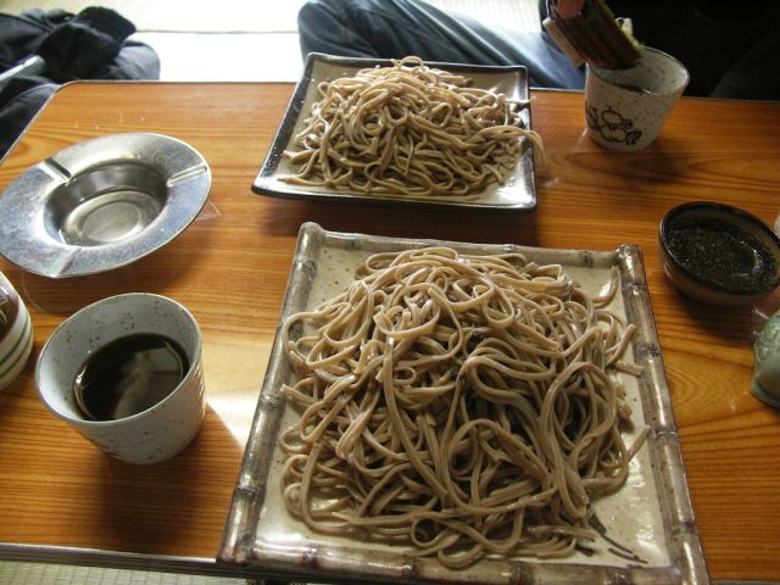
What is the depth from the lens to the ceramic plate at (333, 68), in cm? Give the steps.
Edge pixels: (253, 179), (537, 195)
True span across the view ≈ 24.2 cm
Span in the image = √((537 − 253)² + (195 − 179)²) = 284 px
Focal length ≈ 630 px
Depth = focal length × true span / span in the image = 630 × 24.2 / 284 = 53.7 cm
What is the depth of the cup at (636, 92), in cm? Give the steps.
Edge pixels: (641, 46), (641, 149)
True span across the view ≈ 8.9 cm
Span in the image = 149 − 46 = 103 px
Depth = focal length × true span / span in the image = 630 × 8.9 / 103 = 54.4 cm
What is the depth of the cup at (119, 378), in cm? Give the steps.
Edge pixels: (131, 292), (131, 464)
True span across the view ≈ 9.5 cm
Span in the image = 464 − 292 = 172 px
Depth = focal length × true span / span in the image = 630 × 9.5 / 172 = 34.8 cm
